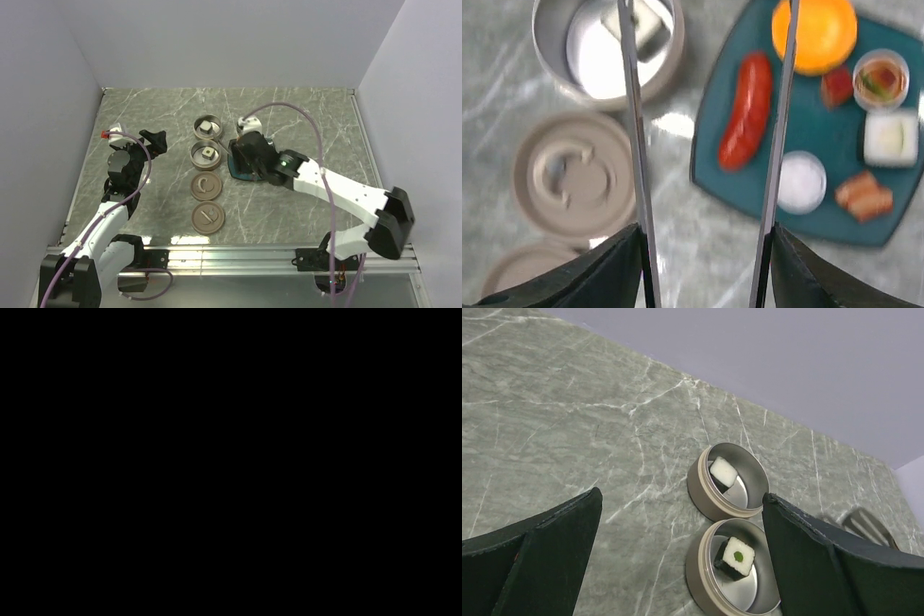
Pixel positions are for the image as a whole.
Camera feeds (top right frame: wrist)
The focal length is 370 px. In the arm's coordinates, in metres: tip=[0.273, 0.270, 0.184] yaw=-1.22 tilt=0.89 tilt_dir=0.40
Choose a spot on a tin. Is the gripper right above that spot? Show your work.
Tin: at (551, 20)
Going straight down, the gripper lands at: (728, 212)
Error right in the image ≈ -0.139 m
Error up in the image ≈ 0.155 m
Image right, in the arm's axes = (cos(yaw), sin(yaw)) = (cos(-1.22), sin(-1.22)) = (0.344, -0.939)
Image up, in the arm's axes = (-sin(yaw), cos(yaw)) = (0.939, 0.344)
Move = error right * image right + error up * image up = -0.139 * (0.344, -0.939) + 0.155 * (0.939, 0.344) = (0.098, 0.184) m
Goal = tip + move = (0.273, 0.270) + (0.098, 0.184) = (0.371, 0.454) m
Distance to move = sqrt(0.098^2 + 0.184^2) = 0.208 m
Lined up (within 0.02 m)? 0.208 >= 0.02, so no
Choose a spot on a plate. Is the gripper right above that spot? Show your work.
Plate: at (839, 142)
Going straight down, the gripper lands at: (728, 212)
Error right in the image ≈ 0.092 m
Error up in the image ≈ 0.058 m
Image right, in the arm's axes = (cos(yaw), sin(yaw)) = (cos(-1.22), sin(-1.22)) = (0.344, -0.939)
Image up, in the arm's axes = (-sin(yaw), cos(yaw)) = (0.939, 0.344)
Move = error right * image right + error up * image up = 0.092 * (0.344, -0.939) + 0.058 * (0.939, 0.344) = (0.086, -0.066) m
Goal = tip + move = (0.273, 0.270) + (0.086, -0.066) = (0.359, 0.204) m
Distance to move = sqrt(0.086^2 + (-0.066)^2) = 0.108 m
Lined up (within 0.02 m)? 0.108 >= 0.02, so no
